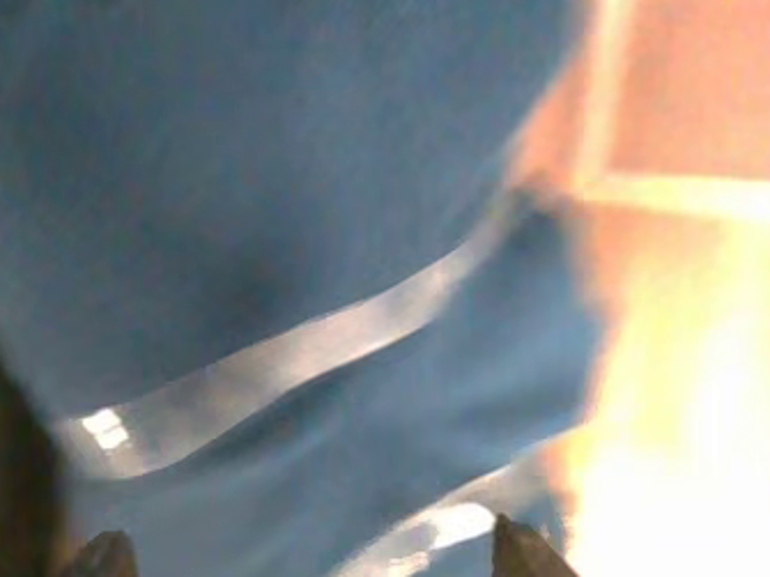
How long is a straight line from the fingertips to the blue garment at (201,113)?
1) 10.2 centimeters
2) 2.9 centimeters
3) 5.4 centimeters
1) 10.2 centimeters
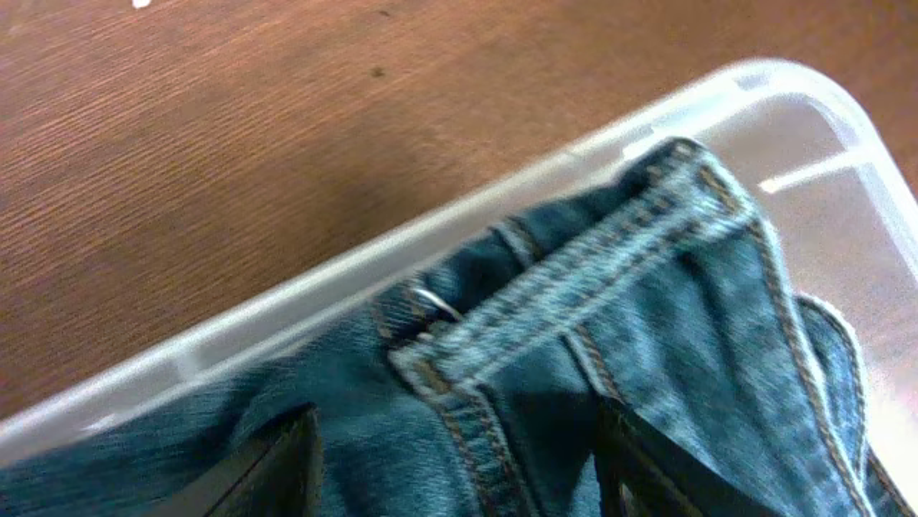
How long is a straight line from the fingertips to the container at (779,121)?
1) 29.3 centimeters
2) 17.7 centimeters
1) 29.3 centimeters
